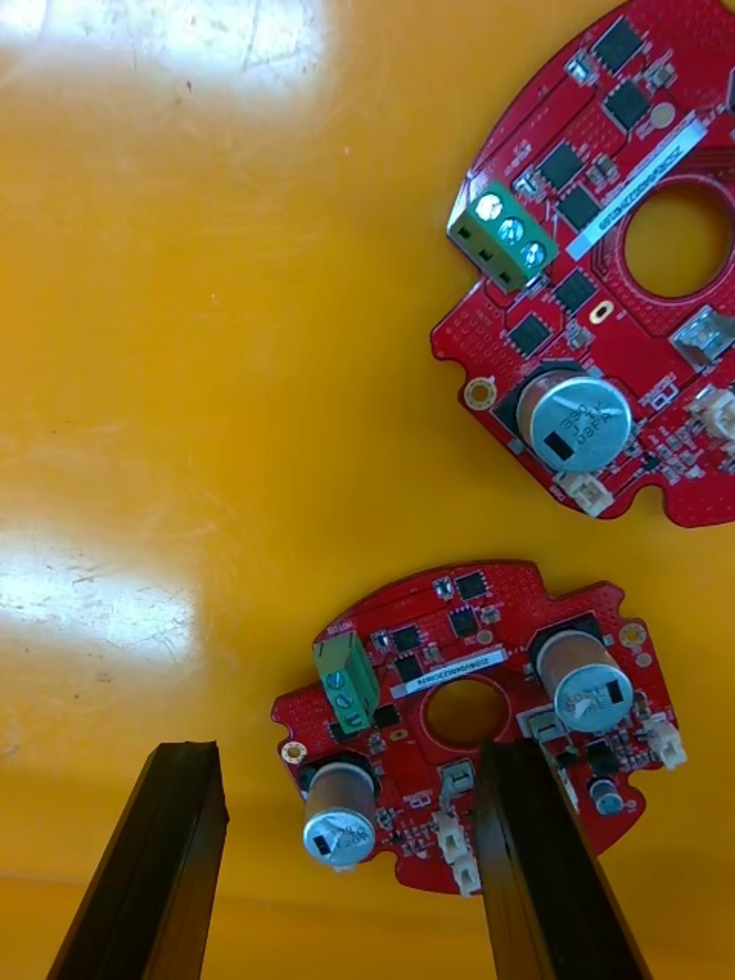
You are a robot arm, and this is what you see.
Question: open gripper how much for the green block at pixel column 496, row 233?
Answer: Close to 0.015 m.

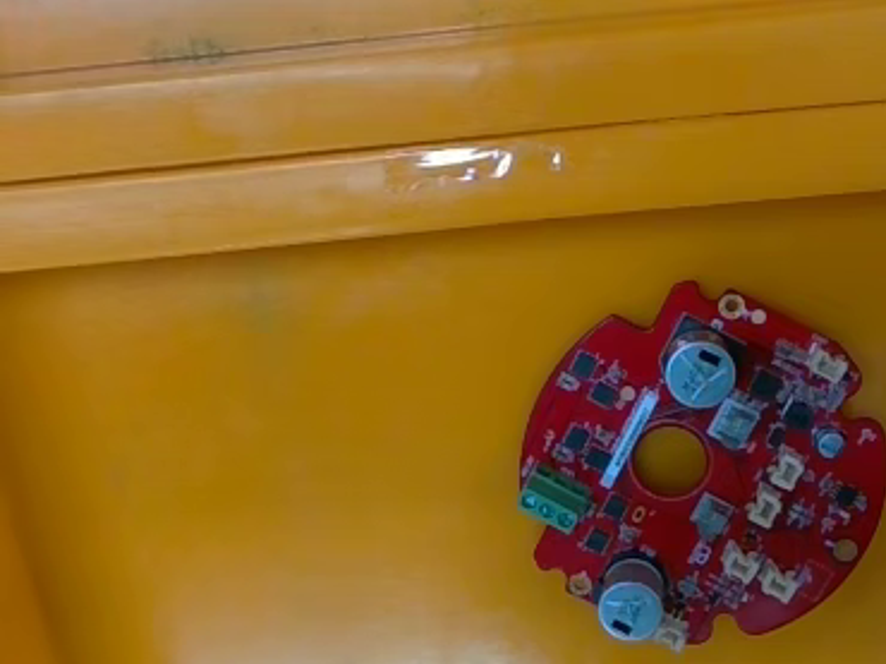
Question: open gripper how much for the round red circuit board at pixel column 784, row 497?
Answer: Close to 0.091 m.

